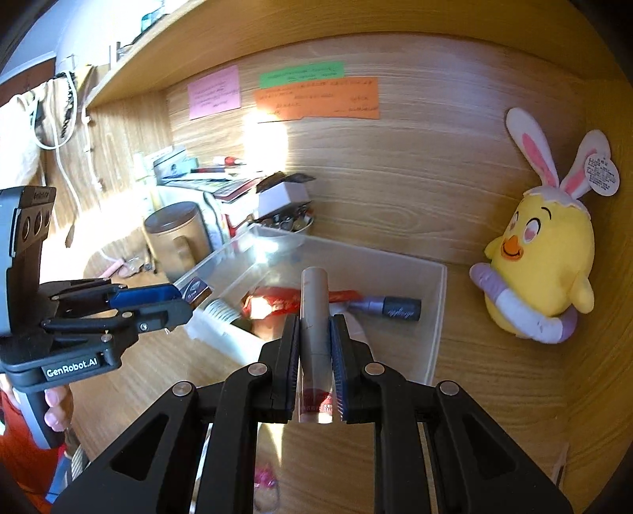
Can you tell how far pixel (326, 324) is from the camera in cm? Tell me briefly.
Roughly 11.4 cm from the viewpoint.
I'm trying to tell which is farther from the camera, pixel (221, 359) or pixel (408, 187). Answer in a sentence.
Pixel (408, 187) is further away.
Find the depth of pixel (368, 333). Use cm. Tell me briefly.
26.3 cm or so.
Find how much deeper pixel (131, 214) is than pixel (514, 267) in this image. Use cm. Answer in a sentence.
Pixel (131, 214) is 22.6 cm farther back.
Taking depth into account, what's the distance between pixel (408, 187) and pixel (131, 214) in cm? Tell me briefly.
About 54.1 cm.
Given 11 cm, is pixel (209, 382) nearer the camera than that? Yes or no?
no
